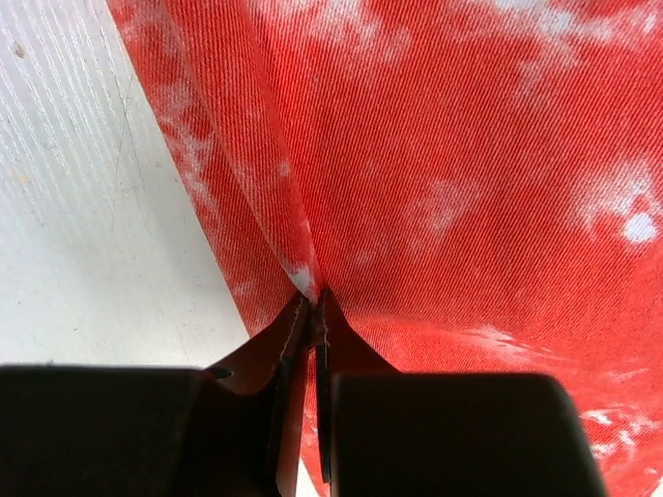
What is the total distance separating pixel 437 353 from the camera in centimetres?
16.4

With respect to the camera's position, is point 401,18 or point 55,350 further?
point 55,350

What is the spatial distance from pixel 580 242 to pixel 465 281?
1.48 inches

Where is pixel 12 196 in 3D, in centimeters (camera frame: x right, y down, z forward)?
(-10.6, -1.9, 13.3)

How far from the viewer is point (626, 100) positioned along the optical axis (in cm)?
10.7

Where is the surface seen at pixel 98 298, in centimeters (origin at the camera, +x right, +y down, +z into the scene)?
(-9.1, 1.7, 15.7)

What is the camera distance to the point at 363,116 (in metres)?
0.115

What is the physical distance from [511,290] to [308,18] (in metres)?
0.106

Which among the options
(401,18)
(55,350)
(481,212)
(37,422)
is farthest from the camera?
(55,350)

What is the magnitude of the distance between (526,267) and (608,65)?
6.2cm

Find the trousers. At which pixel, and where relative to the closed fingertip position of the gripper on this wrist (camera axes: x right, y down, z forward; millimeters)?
(466, 155), offset (46, -45, -31)

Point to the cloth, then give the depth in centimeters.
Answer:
(357,228), 13.4 centimeters

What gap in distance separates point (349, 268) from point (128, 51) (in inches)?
3.59

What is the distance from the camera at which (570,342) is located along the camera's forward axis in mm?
152

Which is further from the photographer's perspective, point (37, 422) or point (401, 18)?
point (401, 18)

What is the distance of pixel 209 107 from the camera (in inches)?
4.31

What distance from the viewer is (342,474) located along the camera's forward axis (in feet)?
0.099

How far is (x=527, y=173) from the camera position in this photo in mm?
119

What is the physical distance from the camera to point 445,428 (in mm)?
32
